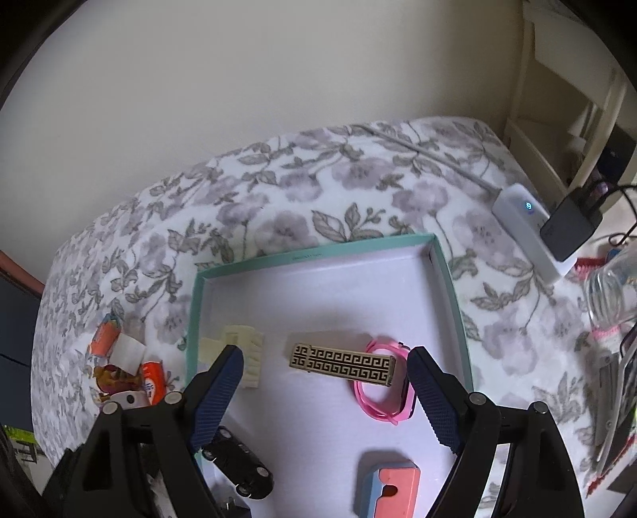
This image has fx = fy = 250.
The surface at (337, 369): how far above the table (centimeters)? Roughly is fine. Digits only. 3
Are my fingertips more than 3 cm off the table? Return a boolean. True.
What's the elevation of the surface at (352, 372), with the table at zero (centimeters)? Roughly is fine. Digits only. 3
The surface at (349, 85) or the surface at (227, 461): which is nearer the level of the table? surface at (227, 461)
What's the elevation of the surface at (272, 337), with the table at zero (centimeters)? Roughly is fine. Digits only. 0
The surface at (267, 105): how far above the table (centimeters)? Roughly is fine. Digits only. 6
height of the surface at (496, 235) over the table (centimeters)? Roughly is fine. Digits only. 0
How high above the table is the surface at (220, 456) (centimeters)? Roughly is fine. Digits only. 3
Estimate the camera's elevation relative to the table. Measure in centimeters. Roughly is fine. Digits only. 20
